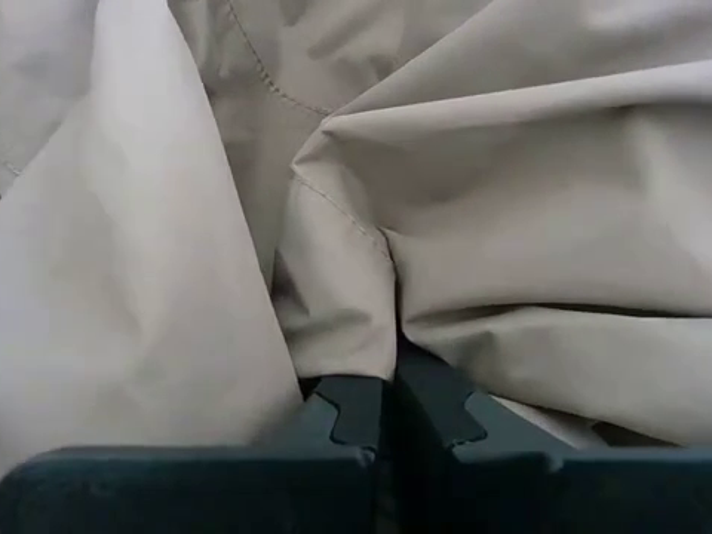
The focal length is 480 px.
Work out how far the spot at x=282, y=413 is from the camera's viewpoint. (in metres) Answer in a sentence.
I'd say 0.088 m.
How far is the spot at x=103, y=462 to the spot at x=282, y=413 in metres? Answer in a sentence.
I get 0.057 m.
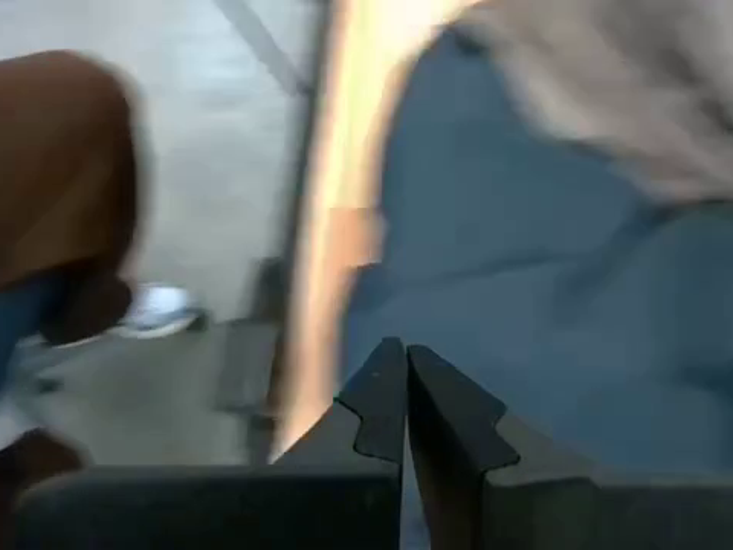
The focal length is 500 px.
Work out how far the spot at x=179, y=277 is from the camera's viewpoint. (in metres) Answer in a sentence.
I'd say 1.114 m.
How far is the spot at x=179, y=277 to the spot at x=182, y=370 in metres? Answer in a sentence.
I get 0.227 m.
